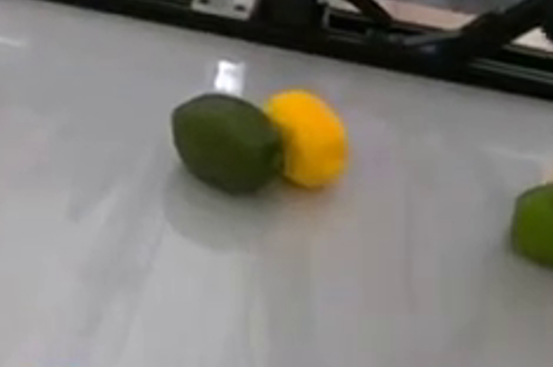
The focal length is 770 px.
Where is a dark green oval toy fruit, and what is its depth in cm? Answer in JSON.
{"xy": [229, 147], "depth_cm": 44.6}
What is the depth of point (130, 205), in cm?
44.7
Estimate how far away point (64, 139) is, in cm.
49.0
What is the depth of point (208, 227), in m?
0.441
